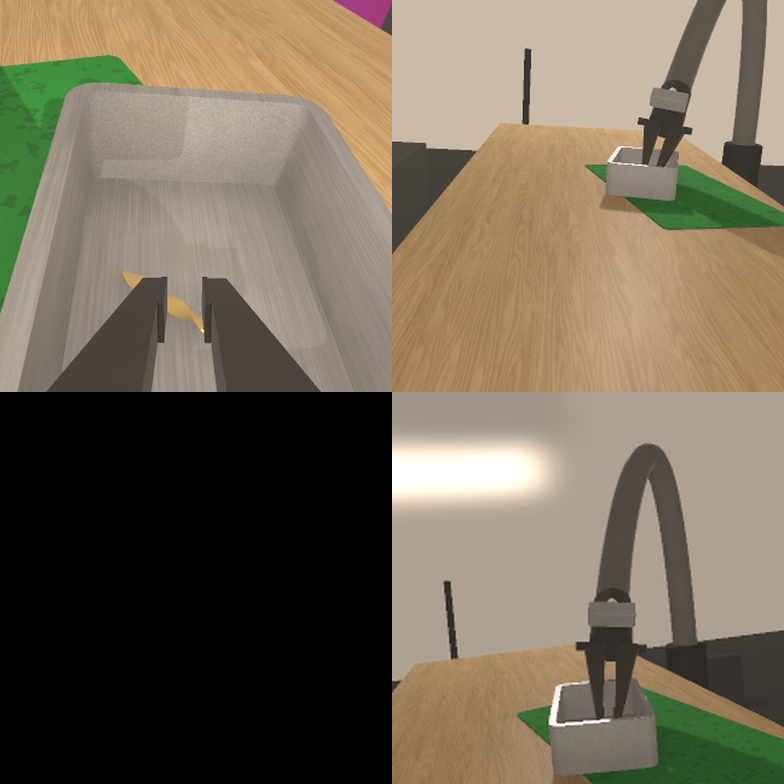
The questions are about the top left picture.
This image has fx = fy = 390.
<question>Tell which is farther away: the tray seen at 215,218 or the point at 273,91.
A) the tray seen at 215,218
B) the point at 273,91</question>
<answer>B</answer>
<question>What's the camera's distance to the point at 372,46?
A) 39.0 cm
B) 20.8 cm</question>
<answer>A</answer>
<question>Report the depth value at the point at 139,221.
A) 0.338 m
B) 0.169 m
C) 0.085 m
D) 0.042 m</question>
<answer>B</answer>
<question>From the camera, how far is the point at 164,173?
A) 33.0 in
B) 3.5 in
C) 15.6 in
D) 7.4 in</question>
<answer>D</answer>
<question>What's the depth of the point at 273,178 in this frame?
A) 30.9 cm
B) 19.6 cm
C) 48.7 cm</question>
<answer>B</answer>
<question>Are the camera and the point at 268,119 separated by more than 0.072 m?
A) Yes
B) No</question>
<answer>A</answer>
